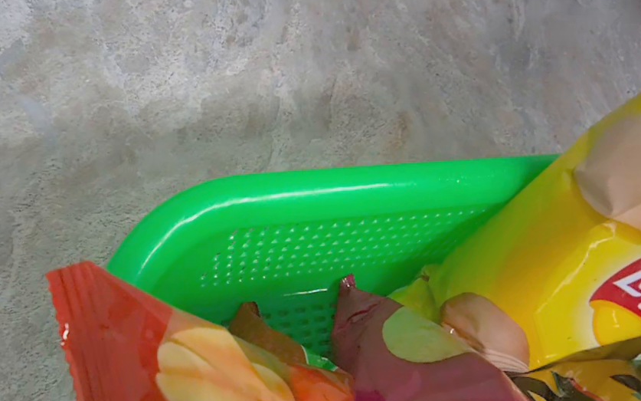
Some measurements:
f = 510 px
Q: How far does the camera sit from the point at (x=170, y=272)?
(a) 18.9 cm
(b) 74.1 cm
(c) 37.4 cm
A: (a)
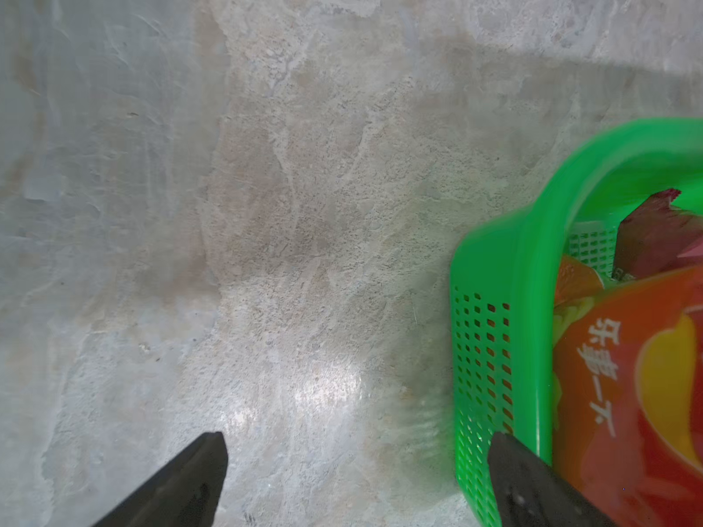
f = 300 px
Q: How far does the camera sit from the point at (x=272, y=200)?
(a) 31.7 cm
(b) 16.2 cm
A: (b)
